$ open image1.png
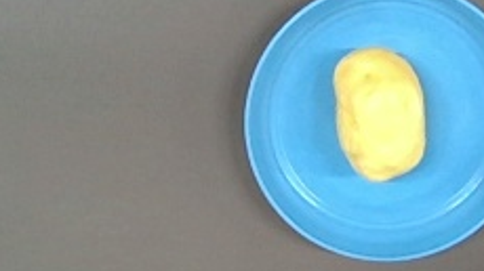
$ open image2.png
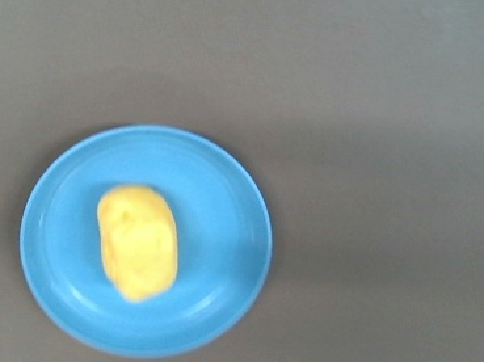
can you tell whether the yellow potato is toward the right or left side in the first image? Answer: Right.
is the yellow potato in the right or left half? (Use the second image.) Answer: Left.
